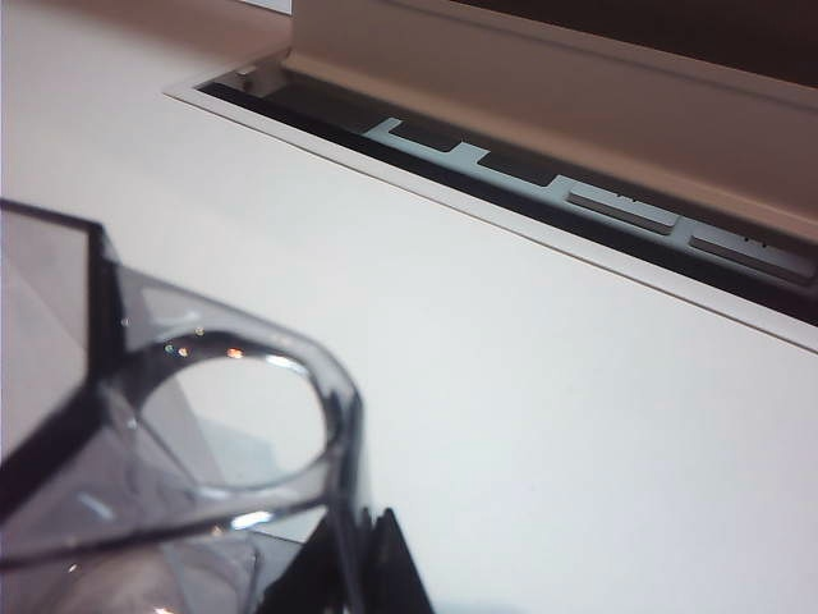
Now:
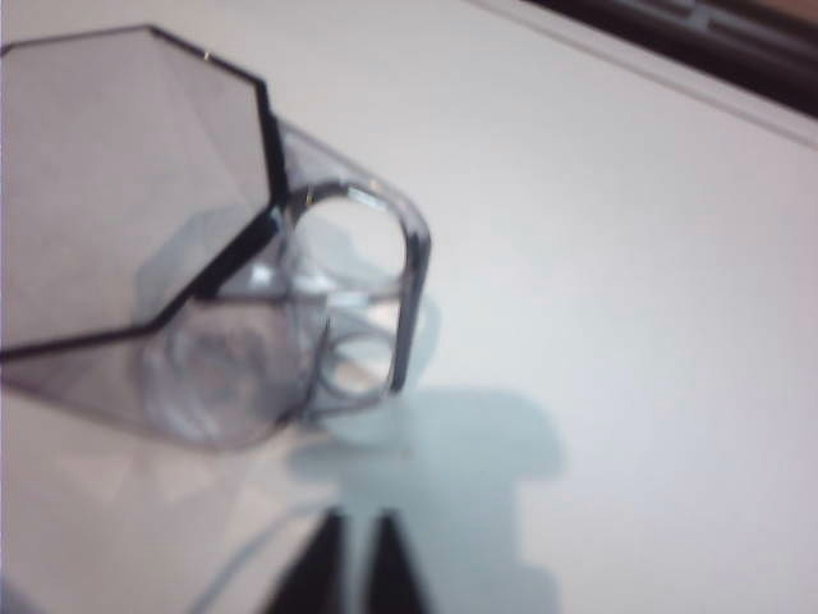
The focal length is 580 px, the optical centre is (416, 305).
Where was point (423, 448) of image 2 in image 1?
out of view
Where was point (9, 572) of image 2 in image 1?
out of view
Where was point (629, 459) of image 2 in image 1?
out of view
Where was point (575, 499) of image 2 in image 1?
out of view
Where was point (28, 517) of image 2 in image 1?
out of view
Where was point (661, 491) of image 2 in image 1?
out of view
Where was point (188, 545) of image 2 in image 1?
out of view
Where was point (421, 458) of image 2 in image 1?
out of view
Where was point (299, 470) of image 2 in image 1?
out of view
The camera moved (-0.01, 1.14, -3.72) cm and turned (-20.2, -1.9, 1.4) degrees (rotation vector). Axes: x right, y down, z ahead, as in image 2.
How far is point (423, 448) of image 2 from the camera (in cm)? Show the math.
Match in image 1: out of view, so can't triangulate
Estimated depth ≈ 18.7 cm
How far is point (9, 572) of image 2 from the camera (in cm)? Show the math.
Match in image 1: out of view, so can't triangulate
Estimated depth ≈ 17.2 cm
